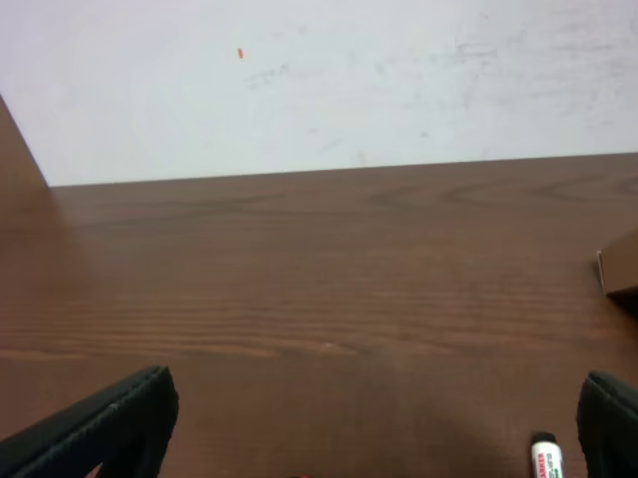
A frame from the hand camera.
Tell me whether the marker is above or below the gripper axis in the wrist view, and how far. Just 13.7 cm down.
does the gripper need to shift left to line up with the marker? No.
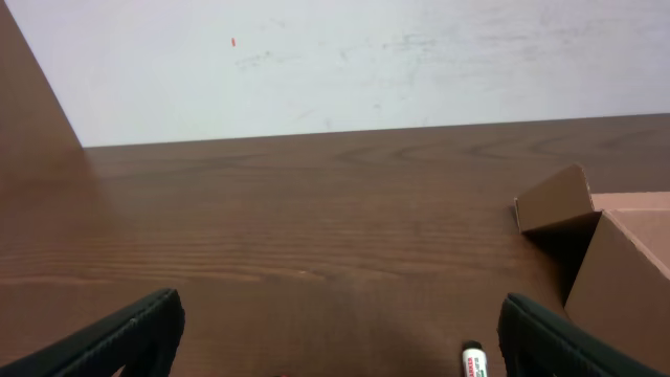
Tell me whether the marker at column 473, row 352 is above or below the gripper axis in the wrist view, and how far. Just 13.7 cm down.
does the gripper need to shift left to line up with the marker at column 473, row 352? No.
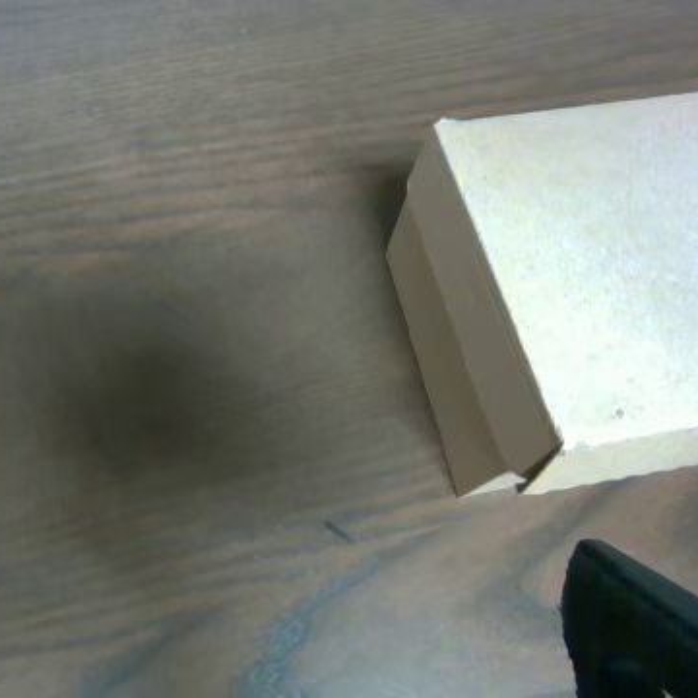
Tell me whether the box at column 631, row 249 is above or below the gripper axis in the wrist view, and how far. Just 0.6 cm up.
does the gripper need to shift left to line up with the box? No.
